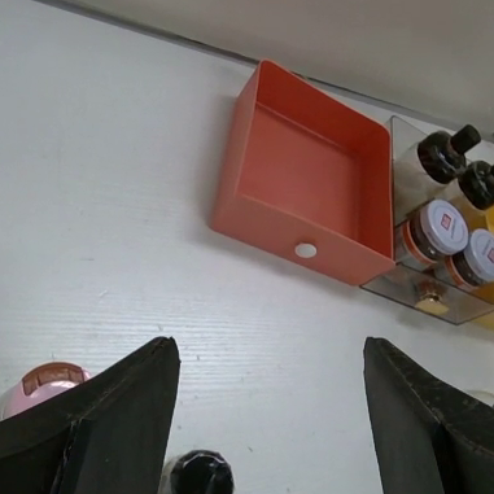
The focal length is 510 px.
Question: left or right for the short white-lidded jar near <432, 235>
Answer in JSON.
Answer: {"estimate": "right"}

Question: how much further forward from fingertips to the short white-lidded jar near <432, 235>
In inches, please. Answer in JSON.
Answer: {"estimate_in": 11.6}

